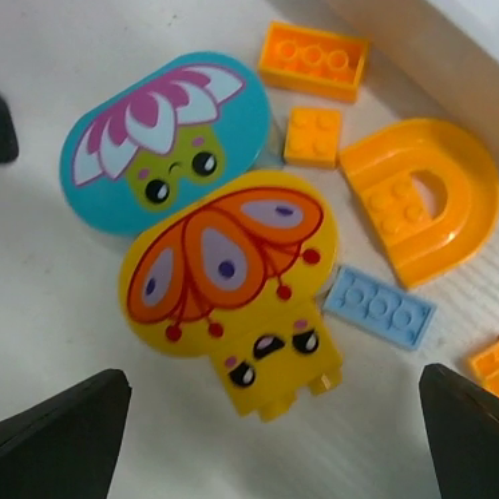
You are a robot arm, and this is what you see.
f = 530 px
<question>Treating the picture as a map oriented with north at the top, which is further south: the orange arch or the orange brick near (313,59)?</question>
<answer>the orange arch</answer>
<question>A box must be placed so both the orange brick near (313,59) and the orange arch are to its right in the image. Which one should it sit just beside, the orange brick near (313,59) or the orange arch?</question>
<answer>the orange brick</answer>
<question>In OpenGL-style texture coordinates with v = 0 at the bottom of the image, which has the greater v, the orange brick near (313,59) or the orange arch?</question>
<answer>the orange brick</answer>
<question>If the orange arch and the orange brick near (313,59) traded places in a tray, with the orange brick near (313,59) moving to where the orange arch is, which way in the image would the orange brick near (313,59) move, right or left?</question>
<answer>right</answer>
